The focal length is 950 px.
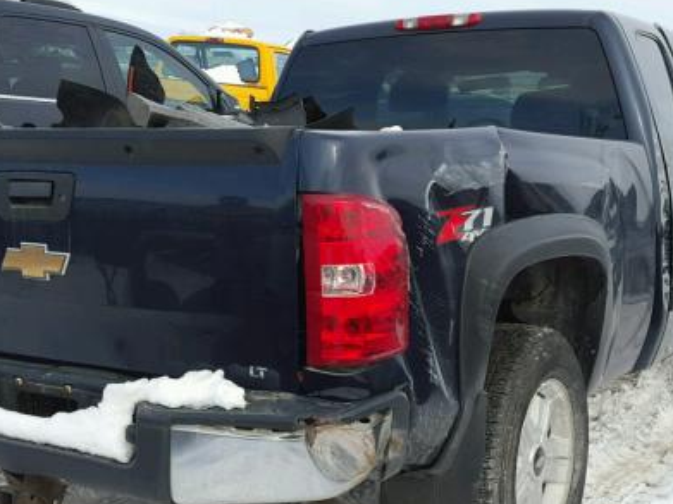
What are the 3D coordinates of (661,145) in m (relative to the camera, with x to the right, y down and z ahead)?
(1.22, -0.40, 3.59)

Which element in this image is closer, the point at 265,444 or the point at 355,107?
the point at 265,444

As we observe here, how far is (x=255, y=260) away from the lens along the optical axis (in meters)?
2.22

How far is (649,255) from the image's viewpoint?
3451mm

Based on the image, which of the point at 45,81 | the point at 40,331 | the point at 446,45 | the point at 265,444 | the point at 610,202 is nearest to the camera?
the point at 265,444

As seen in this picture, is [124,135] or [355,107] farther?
[355,107]

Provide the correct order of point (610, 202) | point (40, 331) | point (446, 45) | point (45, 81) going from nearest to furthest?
point (40, 331) < point (610, 202) < point (446, 45) < point (45, 81)

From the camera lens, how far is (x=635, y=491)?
3708 mm

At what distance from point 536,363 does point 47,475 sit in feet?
4.51

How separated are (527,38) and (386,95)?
0.63 meters

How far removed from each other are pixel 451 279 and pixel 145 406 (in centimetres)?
81

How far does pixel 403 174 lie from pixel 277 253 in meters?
0.36

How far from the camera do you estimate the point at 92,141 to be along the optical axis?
2.39 meters

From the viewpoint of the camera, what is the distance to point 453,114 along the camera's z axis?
385 centimetres

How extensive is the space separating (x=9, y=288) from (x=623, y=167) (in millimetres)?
2020

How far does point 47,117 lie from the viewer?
576cm

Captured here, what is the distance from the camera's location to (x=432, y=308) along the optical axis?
2.33 meters

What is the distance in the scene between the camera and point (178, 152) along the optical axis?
2.29 metres

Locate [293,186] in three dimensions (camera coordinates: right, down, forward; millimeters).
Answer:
(-98, -149, 2171)

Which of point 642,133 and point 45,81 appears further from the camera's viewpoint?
point 45,81

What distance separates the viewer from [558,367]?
288 centimetres

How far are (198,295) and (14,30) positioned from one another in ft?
13.3

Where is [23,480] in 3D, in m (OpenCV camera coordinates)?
(-0.95, 0.69, 2.85)
